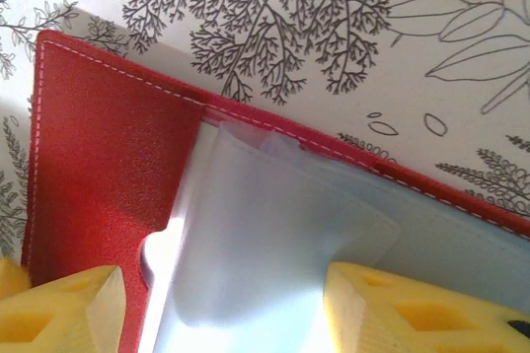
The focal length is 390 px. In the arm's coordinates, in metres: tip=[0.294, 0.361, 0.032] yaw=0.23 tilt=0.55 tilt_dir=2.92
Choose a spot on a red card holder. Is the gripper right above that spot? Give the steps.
Red card holder: at (116, 122)
Spot straight below the gripper: (239, 265)
Gap right in the picture ≈ -0.042 m
Gap up in the picture ≈ 0.035 m
Picture right, in the arm's axes = (cos(yaw), sin(yaw)) = (cos(0.23), sin(0.23)) = (0.974, 0.228)
Picture up, in the arm's axes = (-sin(yaw), cos(yaw)) = (-0.228, 0.974)
Move = gap right × picture right + gap up × picture up = -0.042 × (0.974, 0.228) + 0.035 × (-0.228, 0.974) = (-0.049, 0.025) m
Target = tip + move = (0.294, 0.361) + (-0.049, 0.025) = (0.245, 0.386) m
Distance to move = √((-0.049)² + 0.025²) = 0.055 m
Lined up (within 0.02 m)? 0.055 ≥ 0.02, so no
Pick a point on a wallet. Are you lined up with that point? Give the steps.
Wallet: at (255, 199)
Spot straight below the gripper: (239, 265)
Gap right in the picture ≈ 0.004 m
Gap up in the picture ≈ 0.018 m
Picture right, in the arm's axes = (cos(yaw), sin(yaw)) = (cos(0.23), sin(0.23)) = (0.974, 0.228)
Picture up, in the arm's axes = (-sin(yaw), cos(yaw)) = (-0.228, 0.974)
Move = gap right × picture right + gap up × picture up = 0.004 × (0.974, 0.228) + 0.018 × (-0.228, 0.974) = (0.000, 0.018) m
Target = tip + move = (0.294, 0.361) + (0.000, 0.018) = (0.294, 0.379) m
Distance to move = √(0.000² + 0.018²) = 0.018 m
Lined up (within 0.02 m)? 0.018 < 0.02, so yes
